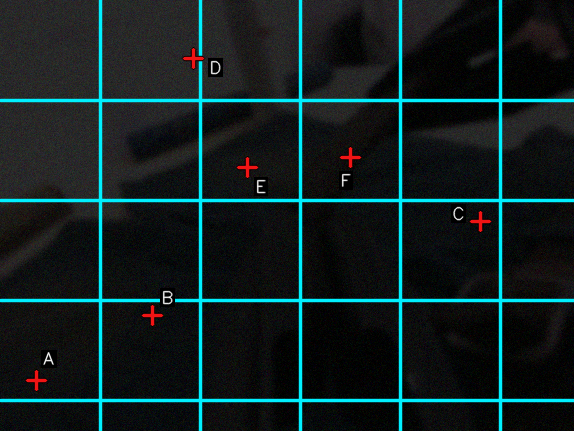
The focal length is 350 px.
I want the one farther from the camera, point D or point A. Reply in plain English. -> Depth comparison of point D and point A: the farther is point D.
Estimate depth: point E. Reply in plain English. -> The distance from the camera to point E is 444mm.
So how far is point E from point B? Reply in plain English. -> The 3D distance between point E and point B comes to 236mm.
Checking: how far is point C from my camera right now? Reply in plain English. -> Seen from the camera, point C lies at a depth of 251mm.
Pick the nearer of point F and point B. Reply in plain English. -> The nearer to the camera, of point F and point B, is point F.
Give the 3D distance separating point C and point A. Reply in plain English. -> Point C and point A are 328mm apart.
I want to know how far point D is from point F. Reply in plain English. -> A straight line from point D to point F would be 653mm long.
